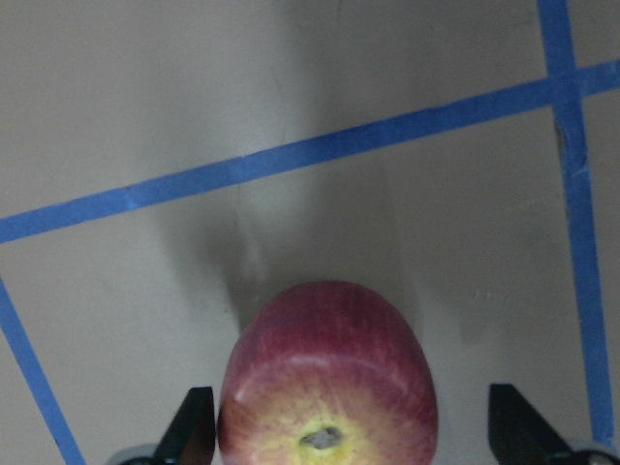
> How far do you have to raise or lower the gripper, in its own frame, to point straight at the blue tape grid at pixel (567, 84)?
up by 11.0 centimeters
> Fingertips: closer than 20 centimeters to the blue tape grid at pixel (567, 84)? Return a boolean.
true
